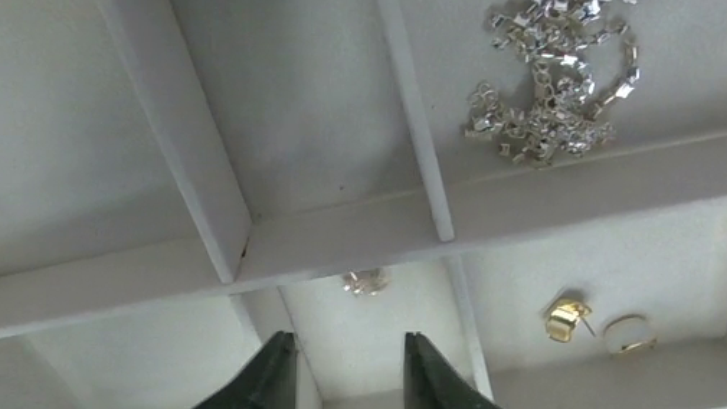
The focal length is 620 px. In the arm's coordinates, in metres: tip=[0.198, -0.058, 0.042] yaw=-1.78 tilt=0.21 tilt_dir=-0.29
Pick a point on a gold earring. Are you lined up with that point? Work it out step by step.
Gold earring: at (569, 317)
Where the gripper would land: (342, 248)
Error right in the picture: about 0.069 m
Error up in the picture: about -0.026 m
Picture right, in the arm's axes = (cos(yaw), sin(yaw)) = (cos(-1.78), sin(-1.78)) = (-0.208, -0.978)
Picture up, in the arm's axes = (-sin(yaw), cos(yaw)) = (0.978, -0.208)
Move = error right * picture right + error up * picture up = 0.069 * (-0.208, -0.978) + (-0.026) * (0.978, -0.208) = (-0.040, -0.062) m
Goal = tip + move = (0.198, -0.058) + (-0.040, -0.062) = (0.158, -0.120) m
Distance to move = sqrt((-0.040)^2 + (-0.062)^2) = 0.074 m
Lined up (within 0.02 m)? 0.074 >= 0.02, so no
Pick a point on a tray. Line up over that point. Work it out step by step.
Tray: at (172, 126)
Where the gripper would land: (342, 248)
Error right in the picture: about -0.033 m
Error up in the picture: about 0.050 m
Picture right, in the arm's axes = (cos(yaw), sin(yaw)) = (cos(-1.78), sin(-1.78)) = (-0.208, -0.978)
Picture up, in the arm's axes = (-sin(yaw), cos(yaw)) = (0.978, -0.208)
Move = error right * picture right + error up * picture up = -0.033 * (-0.208, -0.978) + 0.050 * (0.978, -0.208) = (0.056, 0.022) m
Goal = tip + move = (0.198, -0.058) + (0.056, 0.022) = (0.254, -0.036) m
Distance to move = sqrt(0.056^2 + 0.022^2) = 0.060 m
Lined up already (within 0.02 m)? 0.060 >= 0.02, so no
